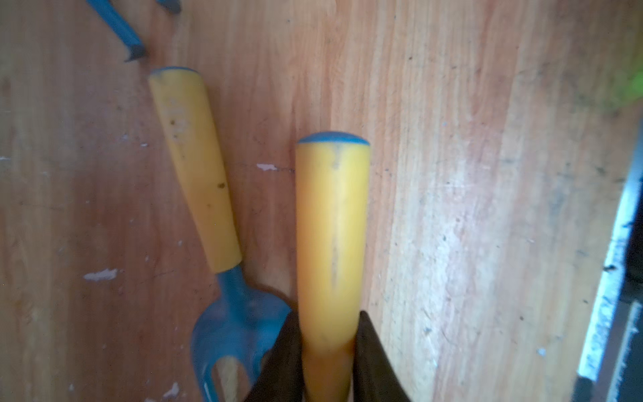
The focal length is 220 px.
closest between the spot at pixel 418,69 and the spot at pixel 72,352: The spot at pixel 418,69.
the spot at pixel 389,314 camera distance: 0.129 m.
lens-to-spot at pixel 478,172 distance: 0.116 m.
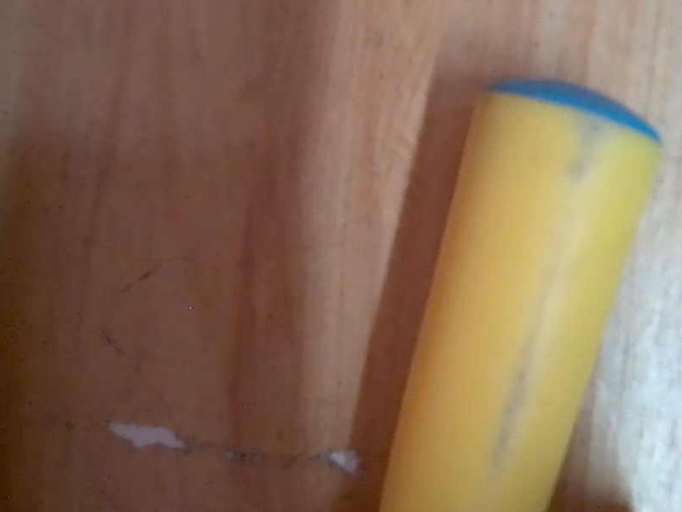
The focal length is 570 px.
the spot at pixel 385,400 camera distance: 0.094 m.
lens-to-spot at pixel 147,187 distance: 0.099 m.
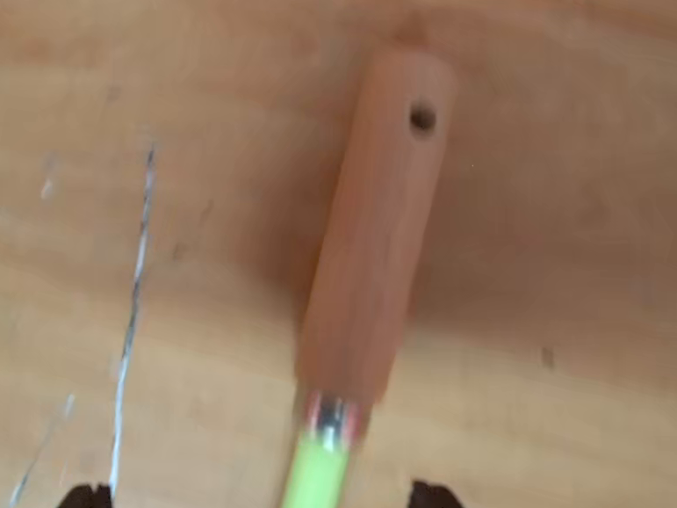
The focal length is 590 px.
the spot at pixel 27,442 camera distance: 0.148 m.
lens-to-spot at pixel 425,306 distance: 0.161 m.
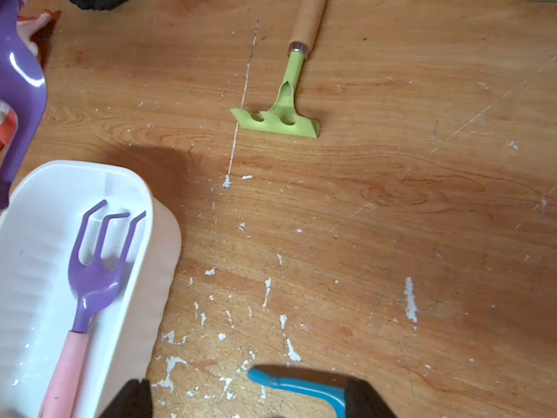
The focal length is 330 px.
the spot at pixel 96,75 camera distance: 0.403 m.
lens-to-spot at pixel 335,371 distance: 0.234 m.
